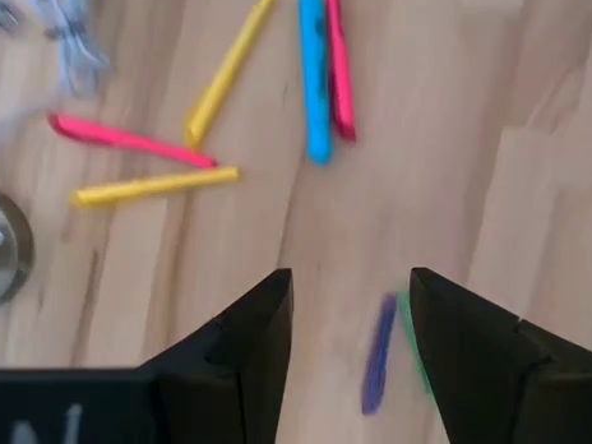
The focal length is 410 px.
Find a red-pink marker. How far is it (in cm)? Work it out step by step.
Location: (124, 139)
Opposite edges: (48, 121), (213, 168)
Apparent size = sqrt((213 - 48)^2 + (168 - 121)^2) = 172 px
Actual size ≈ 13.8 cm
Depth = focal length * actual size / apparent size = 410 * 13.8 / 172 = 32.9 cm
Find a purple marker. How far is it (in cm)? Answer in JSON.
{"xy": [380, 355], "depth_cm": 30.4}
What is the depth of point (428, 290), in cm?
9.1
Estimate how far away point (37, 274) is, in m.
0.329
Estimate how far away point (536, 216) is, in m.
0.293
